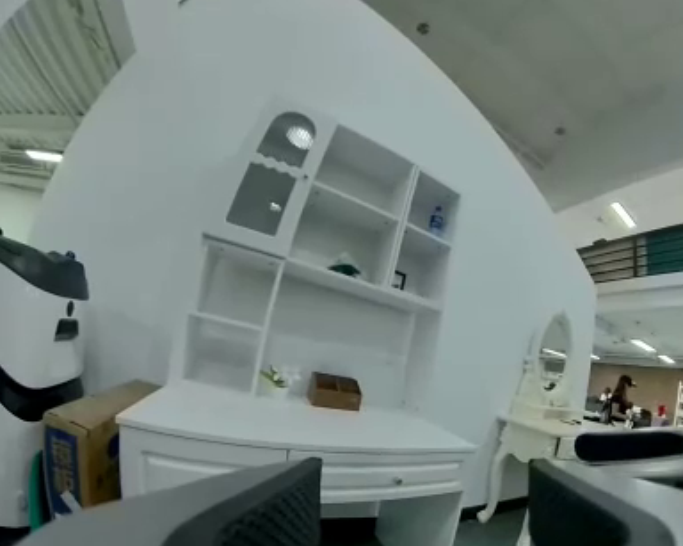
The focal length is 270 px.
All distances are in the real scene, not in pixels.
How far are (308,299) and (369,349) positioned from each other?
0.376 metres

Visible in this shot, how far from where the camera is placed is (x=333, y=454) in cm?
57.4

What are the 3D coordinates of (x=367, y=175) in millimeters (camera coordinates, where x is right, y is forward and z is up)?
(117, 1413, 509)

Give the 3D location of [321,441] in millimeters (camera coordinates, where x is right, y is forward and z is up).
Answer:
(-71, 597, -410)

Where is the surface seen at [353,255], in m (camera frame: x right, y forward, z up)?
(0.054, 1.333, 0.086)

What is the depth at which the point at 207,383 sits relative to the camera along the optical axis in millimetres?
982

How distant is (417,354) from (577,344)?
65.51 inches

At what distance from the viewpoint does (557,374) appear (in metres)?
1.538

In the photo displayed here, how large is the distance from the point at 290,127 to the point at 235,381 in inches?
40.98

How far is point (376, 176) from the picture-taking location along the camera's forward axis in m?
1.405

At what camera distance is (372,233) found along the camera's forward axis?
135.7cm

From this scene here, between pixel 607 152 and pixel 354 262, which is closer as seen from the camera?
pixel 354 262

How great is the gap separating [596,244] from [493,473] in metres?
4.787

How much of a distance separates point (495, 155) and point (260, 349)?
1981mm

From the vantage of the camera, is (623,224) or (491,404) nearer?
(491,404)

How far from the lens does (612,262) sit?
124.10 inches

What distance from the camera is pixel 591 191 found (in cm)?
330.5

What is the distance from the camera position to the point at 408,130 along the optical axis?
5.196 feet

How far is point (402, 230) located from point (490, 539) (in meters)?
1.823

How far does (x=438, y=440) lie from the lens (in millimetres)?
722

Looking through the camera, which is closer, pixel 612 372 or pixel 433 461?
pixel 433 461

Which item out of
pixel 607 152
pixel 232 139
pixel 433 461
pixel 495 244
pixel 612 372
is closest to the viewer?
pixel 433 461

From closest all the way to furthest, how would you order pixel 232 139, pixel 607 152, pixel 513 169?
pixel 232 139 < pixel 513 169 < pixel 607 152
